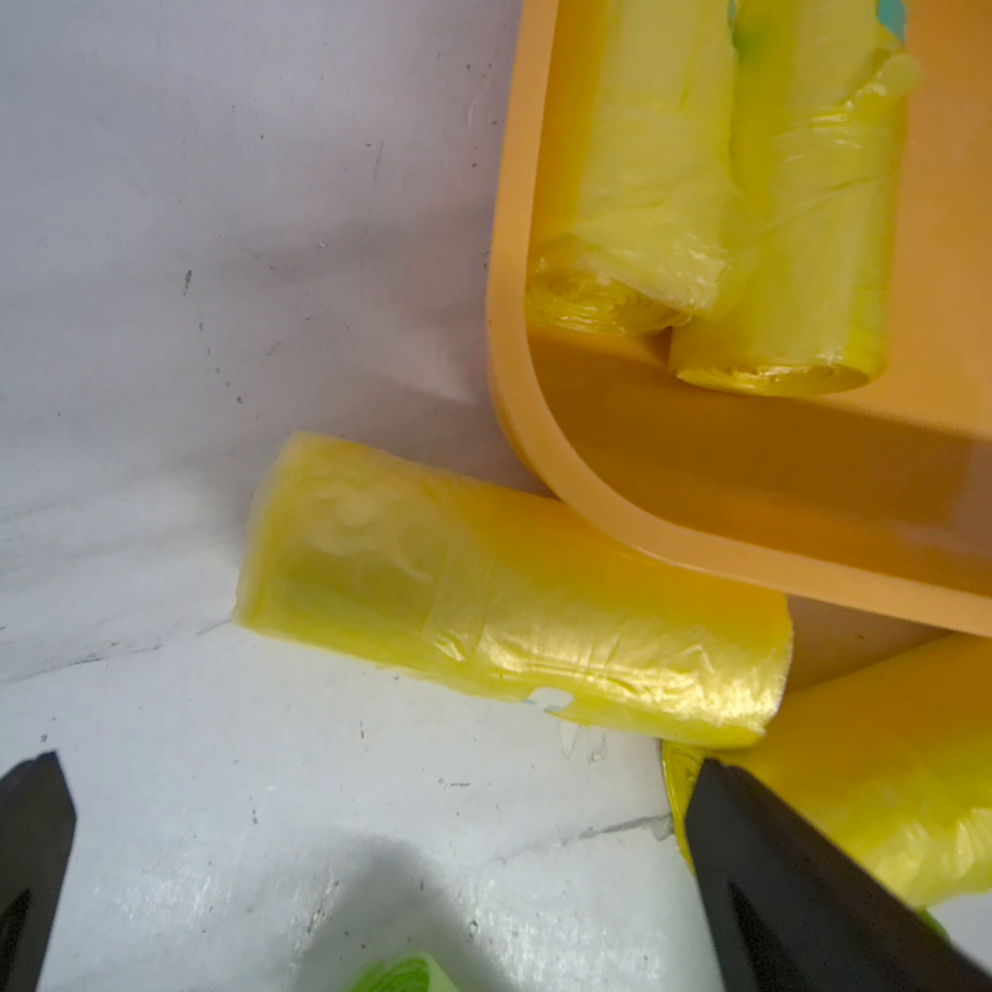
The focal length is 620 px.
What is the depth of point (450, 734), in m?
0.189
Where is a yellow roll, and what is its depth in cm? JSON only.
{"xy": [450, 578], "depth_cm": 14.7}
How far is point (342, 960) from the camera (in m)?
0.181
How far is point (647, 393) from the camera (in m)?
0.200
